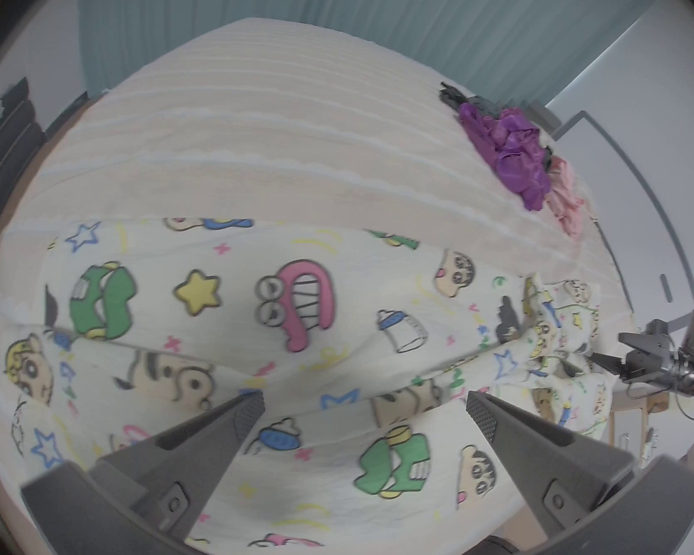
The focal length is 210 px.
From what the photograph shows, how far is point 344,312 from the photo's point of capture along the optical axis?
12.3 centimetres

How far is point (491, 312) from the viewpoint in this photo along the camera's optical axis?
0.160 metres

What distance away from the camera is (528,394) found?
131 millimetres

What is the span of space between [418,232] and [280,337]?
0.471ft

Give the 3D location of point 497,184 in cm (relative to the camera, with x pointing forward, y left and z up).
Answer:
(31.1, -26.0, 16.9)

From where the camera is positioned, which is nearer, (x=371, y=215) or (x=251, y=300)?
(x=251, y=300)

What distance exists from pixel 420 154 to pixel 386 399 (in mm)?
282

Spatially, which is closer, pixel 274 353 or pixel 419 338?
pixel 274 353

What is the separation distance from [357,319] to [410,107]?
0.416 m

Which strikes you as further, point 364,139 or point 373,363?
point 364,139

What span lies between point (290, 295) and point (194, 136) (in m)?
0.189

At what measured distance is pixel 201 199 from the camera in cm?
13.6

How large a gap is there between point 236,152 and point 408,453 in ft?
0.829

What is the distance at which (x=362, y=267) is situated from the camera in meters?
0.140

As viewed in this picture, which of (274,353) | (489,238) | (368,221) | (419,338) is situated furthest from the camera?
(489,238)

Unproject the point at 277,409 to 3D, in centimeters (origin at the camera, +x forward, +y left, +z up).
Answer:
(8.5, 3.2, -5.8)

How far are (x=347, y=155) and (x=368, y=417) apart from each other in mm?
220

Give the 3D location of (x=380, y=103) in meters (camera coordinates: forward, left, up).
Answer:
(0.294, -0.048, 0.284)

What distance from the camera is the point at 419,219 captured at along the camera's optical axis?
191 mm

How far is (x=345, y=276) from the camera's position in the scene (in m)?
0.134

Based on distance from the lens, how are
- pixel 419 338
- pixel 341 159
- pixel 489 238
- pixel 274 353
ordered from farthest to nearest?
pixel 489 238, pixel 341 159, pixel 419 338, pixel 274 353

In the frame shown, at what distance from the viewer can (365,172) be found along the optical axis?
19.8 centimetres

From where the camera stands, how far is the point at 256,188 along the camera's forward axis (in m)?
0.153
